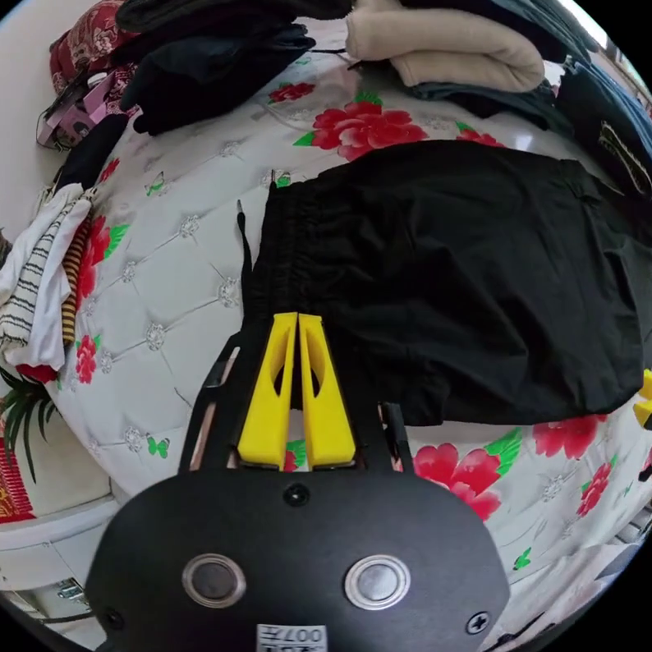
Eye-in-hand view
I'd like the distance from the camera to the point at <126, 468>. (in cm) A rough figure will do.
20 centimetres
Is the point at <464, 474> out past 38 centimetres from the camera?
no
What's the distance between the point at <464, 474> and the point at <185, 281> (cm)? A rough figure will do.
35 centimetres
what depth is the point at <259, 107> at
(in cm) A rough figure will do.
26 centimetres
Tell me the distance from the viewpoint to the point at <420, 129>. (in cm) A rough figure will do.
22 centimetres
